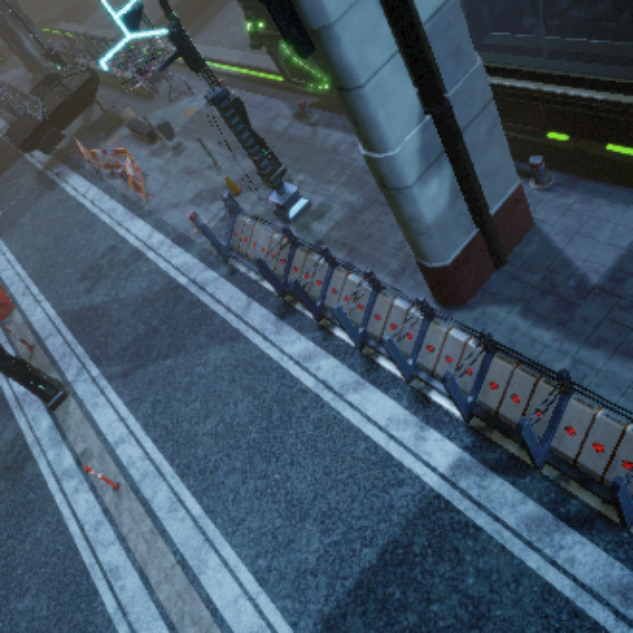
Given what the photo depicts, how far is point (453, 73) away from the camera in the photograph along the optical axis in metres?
8.36

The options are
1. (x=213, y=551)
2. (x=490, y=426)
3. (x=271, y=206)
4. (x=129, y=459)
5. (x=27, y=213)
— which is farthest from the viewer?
(x=27, y=213)

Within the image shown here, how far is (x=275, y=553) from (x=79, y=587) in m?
3.92

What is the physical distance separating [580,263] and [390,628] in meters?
6.27

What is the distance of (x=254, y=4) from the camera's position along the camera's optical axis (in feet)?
48.3

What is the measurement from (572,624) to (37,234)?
18.2 metres

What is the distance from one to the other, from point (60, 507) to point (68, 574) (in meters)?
1.47

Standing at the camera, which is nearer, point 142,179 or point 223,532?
point 223,532

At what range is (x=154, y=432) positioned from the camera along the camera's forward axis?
40.5 feet

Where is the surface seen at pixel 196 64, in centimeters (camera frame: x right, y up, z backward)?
(-233, 489, -1128)

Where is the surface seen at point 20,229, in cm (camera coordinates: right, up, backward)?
(-1042, 311, -2046)

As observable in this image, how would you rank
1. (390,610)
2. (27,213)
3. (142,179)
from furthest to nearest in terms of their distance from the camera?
(27,213) → (142,179) → (390,610)

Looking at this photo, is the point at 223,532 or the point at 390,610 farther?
the point at 223,532

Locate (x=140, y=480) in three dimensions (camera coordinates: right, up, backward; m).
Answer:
(-3.41, -3.09, -11.81)

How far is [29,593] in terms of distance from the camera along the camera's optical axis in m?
11.4

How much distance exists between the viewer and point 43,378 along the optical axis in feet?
44.3

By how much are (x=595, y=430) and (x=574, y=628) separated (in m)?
2.30

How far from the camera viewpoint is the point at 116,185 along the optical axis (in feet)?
63.0

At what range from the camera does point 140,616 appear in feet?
33.4

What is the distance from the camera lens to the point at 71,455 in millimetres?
13015

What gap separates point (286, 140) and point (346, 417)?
8.66 m

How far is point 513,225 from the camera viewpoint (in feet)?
35.0

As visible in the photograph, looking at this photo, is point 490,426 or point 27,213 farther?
point 27,213
